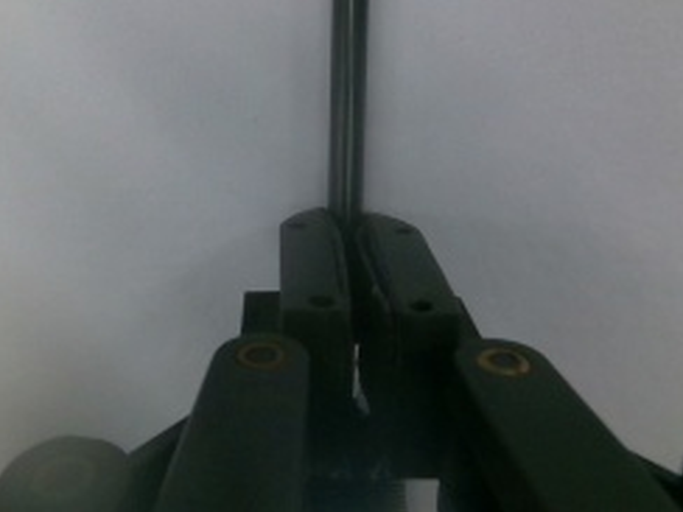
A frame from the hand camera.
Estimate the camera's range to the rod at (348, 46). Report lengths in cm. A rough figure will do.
10 cm
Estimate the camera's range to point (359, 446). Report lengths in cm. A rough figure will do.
9 cm
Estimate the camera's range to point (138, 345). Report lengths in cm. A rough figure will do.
12 cm
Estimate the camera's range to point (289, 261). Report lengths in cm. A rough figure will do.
8 cm
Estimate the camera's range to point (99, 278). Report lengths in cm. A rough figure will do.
11 cm
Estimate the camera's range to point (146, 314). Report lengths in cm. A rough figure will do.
11 cm
